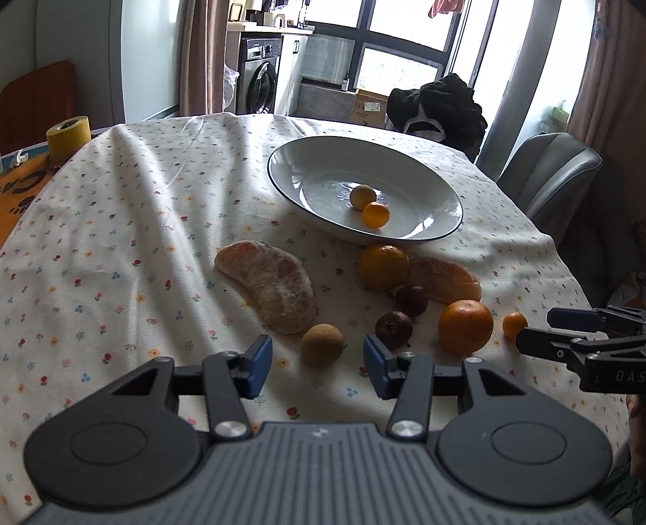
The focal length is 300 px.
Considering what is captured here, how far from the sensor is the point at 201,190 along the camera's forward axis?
295mm

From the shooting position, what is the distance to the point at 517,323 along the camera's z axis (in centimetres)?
21.7

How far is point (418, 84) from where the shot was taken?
2.357 metres

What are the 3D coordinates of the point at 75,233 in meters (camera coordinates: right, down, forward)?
(-0.239, -0.036, 0.222)

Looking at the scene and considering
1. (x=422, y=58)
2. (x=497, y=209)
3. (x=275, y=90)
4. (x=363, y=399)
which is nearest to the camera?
(x=363, y=399)

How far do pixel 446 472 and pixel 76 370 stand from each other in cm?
21.2

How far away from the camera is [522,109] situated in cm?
95.3

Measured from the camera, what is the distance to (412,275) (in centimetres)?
24.2

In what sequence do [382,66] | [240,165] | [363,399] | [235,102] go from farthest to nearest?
[382,66], [235,102], [240,165], [363,399]

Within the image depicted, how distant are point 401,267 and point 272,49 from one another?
1.987m

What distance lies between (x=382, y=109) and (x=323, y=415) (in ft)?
8.215

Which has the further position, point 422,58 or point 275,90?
point 422,58

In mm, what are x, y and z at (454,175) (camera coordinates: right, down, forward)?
(227, -157, 448)

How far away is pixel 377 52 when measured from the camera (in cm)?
223.2

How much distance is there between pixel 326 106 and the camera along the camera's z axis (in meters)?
2.556

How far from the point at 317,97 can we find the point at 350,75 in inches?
15.37

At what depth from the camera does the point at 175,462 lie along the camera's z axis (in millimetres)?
45

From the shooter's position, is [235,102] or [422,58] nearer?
[235,102]

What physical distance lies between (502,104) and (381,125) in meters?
1.349

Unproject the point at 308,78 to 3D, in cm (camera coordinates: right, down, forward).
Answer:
(-9.7, -187.3, 251.2)

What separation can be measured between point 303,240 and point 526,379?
235mm

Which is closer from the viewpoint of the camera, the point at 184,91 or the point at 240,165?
the point at 240,165

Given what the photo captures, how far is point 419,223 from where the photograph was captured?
12.27 inches
